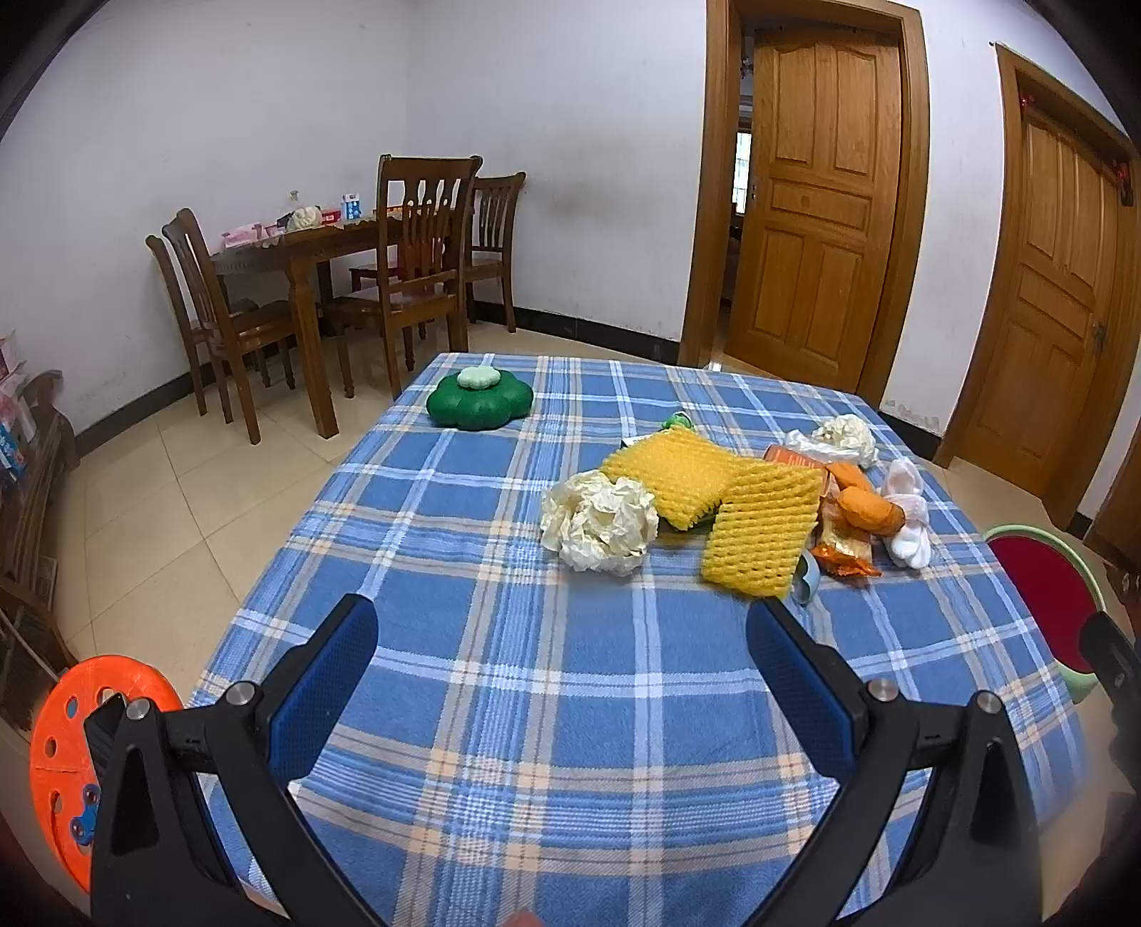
distance from camera to the green flower-shaped box in centimetres?
35.9cm
How long is the green flower-shaped box in reality in centimetres?
9.5cm
